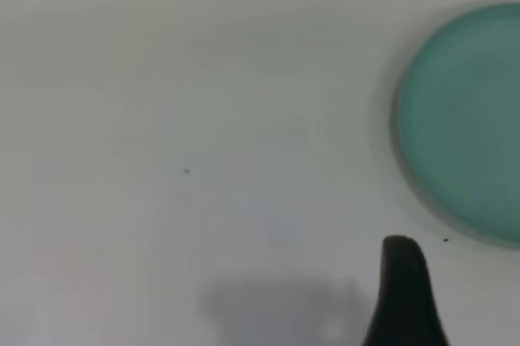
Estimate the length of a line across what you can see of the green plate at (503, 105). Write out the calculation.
Real size ~ 19.5 cm
Opposite edges: (503, 4), (503, 239)
Size in the image = 239 - 4 = 235 px
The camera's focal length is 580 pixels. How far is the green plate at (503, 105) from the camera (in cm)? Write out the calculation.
Distance = focal length * real size / size in the image = 580 * 19.5 / 235 = 48.1 cm
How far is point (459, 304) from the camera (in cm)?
44.3
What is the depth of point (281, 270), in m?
0.448
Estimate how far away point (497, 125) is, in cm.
47.4
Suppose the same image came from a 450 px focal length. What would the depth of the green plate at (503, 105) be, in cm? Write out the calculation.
Distance = focal length * real size / size in the image = 450 * 19.5 / 235 = 37.3 cm
